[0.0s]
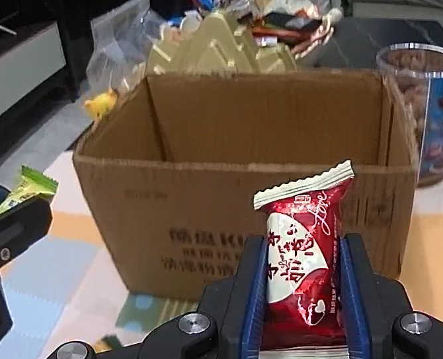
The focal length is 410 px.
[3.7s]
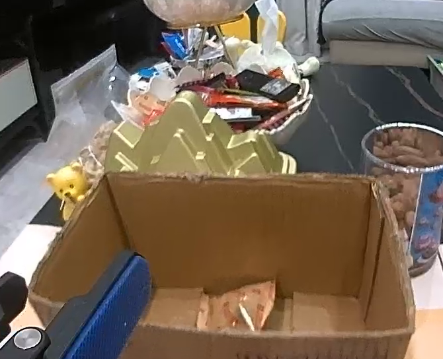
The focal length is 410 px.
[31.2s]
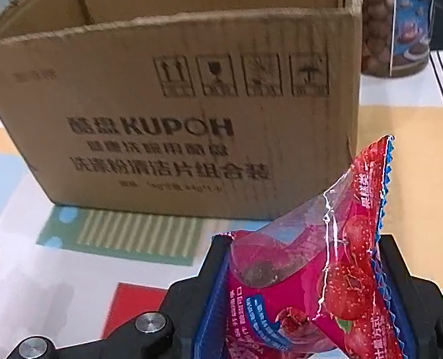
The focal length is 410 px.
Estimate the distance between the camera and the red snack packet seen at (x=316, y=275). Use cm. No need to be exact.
9cm.
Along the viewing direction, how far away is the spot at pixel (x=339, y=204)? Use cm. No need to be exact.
10cm.
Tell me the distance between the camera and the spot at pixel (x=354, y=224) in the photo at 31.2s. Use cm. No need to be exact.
10cm.
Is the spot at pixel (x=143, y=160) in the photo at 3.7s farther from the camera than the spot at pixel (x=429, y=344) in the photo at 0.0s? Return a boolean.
True
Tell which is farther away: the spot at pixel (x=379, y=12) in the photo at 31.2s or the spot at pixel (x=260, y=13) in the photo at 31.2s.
The spot at pixel (x=379, y=12) in the photo at 31.2s.
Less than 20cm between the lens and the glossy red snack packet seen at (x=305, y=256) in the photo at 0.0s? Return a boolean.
True
